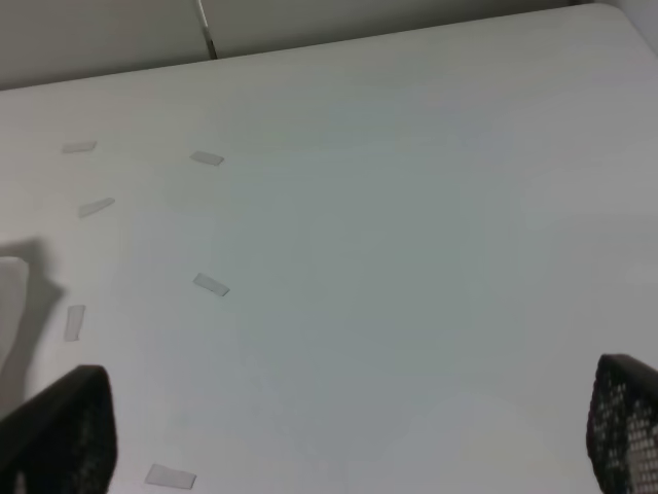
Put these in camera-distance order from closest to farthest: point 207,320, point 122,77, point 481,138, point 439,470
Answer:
point 439,470, point 207,320, point 481,138, point 122,77

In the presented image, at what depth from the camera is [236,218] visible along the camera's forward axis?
1.712ft

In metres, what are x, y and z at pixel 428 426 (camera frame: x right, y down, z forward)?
(0.059, 0.109, 0.384)

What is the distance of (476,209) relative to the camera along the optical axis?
0.500 metres

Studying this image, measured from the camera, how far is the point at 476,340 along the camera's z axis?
421 mm

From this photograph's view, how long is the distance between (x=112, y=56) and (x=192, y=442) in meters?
0.467

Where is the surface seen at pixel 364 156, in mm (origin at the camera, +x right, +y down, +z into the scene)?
(30, -81, 557)

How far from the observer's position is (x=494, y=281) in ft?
1.481

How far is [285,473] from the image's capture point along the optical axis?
1.230 feet

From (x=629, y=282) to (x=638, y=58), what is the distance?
285mm

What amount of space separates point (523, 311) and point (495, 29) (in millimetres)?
366

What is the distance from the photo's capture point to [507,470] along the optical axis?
361mm

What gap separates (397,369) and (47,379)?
24.0 centimetres

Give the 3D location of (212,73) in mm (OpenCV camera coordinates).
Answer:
(-127, -186, 671)

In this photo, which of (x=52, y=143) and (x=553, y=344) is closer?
(x=553, y=344)

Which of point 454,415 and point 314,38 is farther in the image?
point 314,38

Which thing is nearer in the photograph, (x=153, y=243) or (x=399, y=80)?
(x=153, y=243)

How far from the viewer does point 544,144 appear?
21.36 inches

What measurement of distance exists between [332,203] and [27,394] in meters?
0.266

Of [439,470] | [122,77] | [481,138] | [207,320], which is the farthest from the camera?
[122,77]

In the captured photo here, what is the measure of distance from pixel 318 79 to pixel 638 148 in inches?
12.09

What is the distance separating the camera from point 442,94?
1.984 feet

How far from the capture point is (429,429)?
383 millimetres
